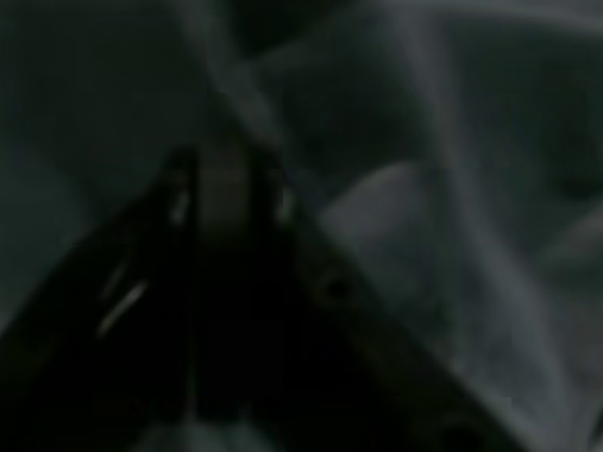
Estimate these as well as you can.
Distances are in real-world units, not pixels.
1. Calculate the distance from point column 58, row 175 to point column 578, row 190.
147 mm.
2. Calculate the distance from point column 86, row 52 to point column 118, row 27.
9 mm.
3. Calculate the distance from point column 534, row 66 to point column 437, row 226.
59 mm.
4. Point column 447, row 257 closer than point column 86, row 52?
Nope.
